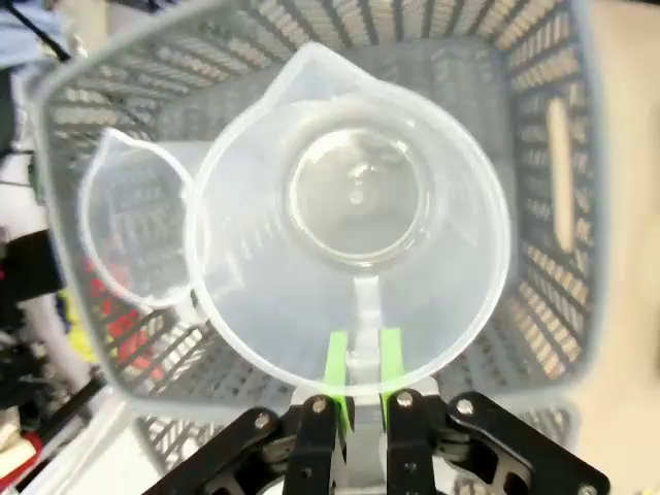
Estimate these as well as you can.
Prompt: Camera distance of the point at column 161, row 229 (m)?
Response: About 0.252 m.

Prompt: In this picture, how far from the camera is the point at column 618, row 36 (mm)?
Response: About 198 mm.

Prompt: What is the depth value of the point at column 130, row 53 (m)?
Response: About 0.162 m.

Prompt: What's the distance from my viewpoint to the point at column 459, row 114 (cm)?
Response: About 24.3 cm.

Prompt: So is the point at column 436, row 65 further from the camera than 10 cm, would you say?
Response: Yep.

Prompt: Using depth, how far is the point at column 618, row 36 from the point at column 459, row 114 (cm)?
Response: About 16.5 cm.

